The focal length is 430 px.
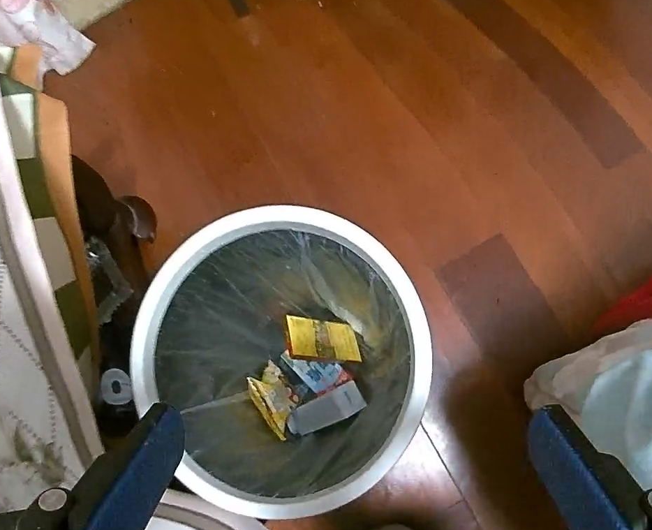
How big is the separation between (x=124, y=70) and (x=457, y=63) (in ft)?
2.371

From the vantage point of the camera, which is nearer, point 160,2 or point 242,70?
point 242,70

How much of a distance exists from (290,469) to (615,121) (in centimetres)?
75.0

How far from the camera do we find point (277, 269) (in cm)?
41.5

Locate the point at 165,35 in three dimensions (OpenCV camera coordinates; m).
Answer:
(-0.384, -0.537, 0.856)

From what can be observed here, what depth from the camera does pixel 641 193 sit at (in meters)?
0.564

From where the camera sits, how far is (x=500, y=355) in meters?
0.534

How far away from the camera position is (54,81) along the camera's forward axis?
897mm

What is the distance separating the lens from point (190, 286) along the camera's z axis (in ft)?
1.203

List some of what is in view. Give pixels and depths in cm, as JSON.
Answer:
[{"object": "bin", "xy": [283, 371], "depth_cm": 53.0}]

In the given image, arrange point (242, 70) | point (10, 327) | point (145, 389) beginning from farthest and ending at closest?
point (242, 70) → point (145, 389) → point (10, 327)

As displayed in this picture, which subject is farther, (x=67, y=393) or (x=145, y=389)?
(x=145, y=389)

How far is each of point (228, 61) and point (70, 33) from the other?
0.494 metres

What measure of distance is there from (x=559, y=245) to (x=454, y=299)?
0.183 m

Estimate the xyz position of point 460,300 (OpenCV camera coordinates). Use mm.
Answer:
(183, 48, 567)

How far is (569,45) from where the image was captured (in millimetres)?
676

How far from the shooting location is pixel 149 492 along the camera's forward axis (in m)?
0.082

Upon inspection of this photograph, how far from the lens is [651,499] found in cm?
5.5
